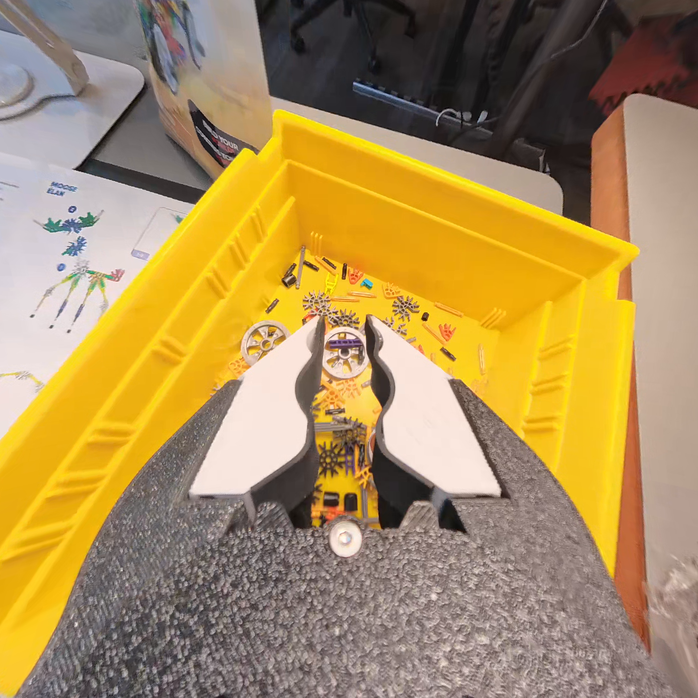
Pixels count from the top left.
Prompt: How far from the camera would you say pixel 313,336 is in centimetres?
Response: 11.6 cm.

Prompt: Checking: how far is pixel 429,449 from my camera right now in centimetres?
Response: 7.2 cm.

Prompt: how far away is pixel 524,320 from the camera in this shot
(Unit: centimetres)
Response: 21.4 cm.

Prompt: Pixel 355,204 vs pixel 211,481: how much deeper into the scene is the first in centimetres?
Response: 13.3 cm.

